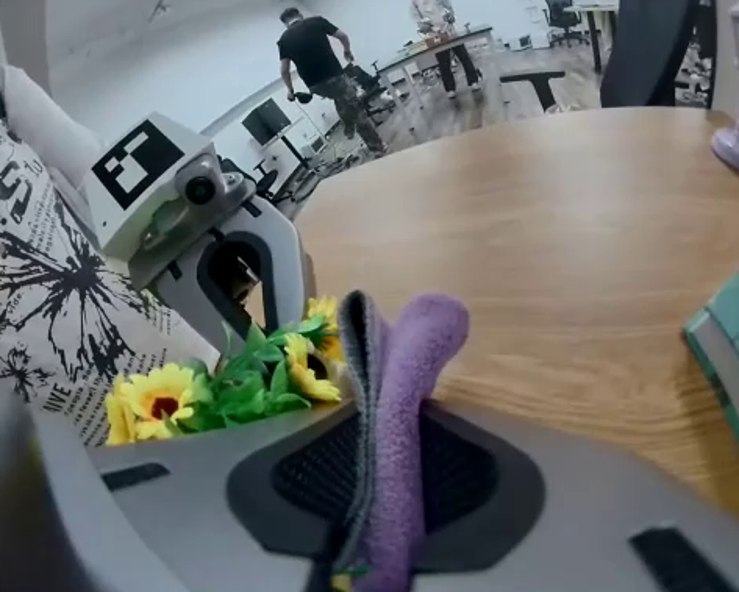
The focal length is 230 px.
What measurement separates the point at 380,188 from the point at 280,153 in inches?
141.12

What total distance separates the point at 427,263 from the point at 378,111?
13.586ft

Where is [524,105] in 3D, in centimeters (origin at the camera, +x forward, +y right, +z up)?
(151.2, 140.9, 175.9)

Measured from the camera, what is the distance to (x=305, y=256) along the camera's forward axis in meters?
0.138

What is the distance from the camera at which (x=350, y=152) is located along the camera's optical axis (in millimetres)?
2854

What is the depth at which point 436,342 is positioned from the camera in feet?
0.330

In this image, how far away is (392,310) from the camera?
21.9cm

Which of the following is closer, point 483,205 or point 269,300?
point 269,300

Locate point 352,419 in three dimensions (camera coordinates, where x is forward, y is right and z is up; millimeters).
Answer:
(87, -7, -48)

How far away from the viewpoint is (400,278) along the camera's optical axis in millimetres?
233

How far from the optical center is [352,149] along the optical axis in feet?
9.507

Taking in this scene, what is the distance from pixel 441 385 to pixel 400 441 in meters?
0.089

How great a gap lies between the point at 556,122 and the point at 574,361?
328 millimetres

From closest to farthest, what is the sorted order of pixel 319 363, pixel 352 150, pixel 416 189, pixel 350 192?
pixel 319 363, pixel 416 189, pixel 350 192, pixel 352 150

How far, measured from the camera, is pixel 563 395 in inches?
4.44

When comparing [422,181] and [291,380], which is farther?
[422,181]

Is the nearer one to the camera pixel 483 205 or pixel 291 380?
pixel 291 380

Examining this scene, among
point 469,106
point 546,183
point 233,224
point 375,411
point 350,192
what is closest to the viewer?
point 375,411

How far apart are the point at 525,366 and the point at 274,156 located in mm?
3829

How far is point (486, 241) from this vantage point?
0.198 metres

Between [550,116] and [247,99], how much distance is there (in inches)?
154.87

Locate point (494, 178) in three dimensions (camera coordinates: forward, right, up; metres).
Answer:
(0.231, 0.144, 0.136)

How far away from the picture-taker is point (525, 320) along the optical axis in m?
0.148
